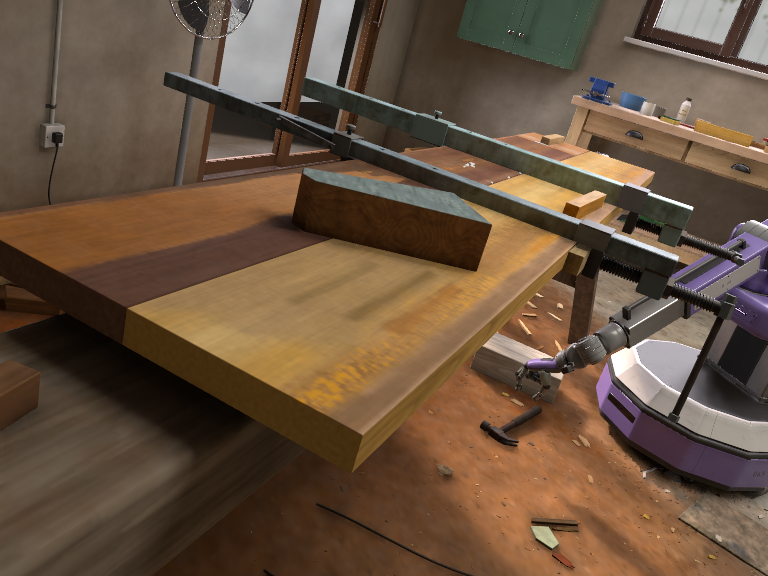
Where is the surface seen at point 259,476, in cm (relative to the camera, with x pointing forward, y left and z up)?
(63.8, 11.7, -17.7)

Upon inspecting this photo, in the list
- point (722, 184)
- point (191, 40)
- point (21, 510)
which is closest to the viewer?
point (21, 510)

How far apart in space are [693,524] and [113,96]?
262.7 cm

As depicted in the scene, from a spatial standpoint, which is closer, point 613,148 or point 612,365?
point 612,365

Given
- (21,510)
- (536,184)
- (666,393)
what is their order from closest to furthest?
(21,510)
(536,184)
(666,393)

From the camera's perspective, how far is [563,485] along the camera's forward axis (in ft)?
6.253

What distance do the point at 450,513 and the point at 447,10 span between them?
13.267 feet

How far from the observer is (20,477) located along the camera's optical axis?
44.8 cm

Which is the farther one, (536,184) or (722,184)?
(722,184)

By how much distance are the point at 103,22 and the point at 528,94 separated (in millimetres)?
2958

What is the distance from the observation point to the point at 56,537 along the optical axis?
41.4 centimetres

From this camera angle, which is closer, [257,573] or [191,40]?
[257,573]

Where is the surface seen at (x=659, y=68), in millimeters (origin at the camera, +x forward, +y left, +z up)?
(4312, -1748, 1392)

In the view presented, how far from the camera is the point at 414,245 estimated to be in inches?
33.29

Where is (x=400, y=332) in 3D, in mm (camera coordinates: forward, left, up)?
(646, -16, -42)

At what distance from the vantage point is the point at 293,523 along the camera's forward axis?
1.504 m

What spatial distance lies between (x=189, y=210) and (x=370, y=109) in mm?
1029

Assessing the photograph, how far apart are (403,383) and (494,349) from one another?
6.058 ft

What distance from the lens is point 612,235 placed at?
3.670ft

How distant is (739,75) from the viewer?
162.57 inches

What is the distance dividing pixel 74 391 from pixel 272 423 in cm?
16.7

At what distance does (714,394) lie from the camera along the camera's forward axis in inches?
83.37

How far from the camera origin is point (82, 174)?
283.9 centimetres
